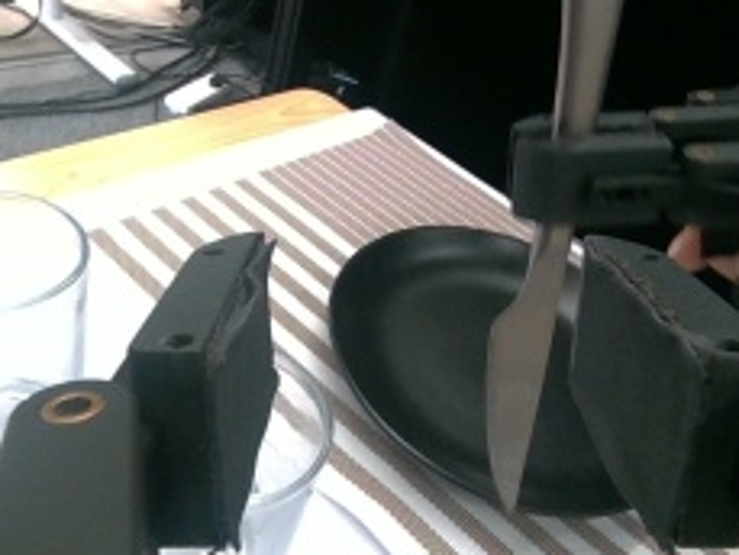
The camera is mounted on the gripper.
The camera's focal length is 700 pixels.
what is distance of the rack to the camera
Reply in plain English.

I don't see a rack.

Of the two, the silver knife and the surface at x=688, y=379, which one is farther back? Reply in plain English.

The silver knife is further away.

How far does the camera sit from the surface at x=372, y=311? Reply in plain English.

Roughly 40.3 cm.

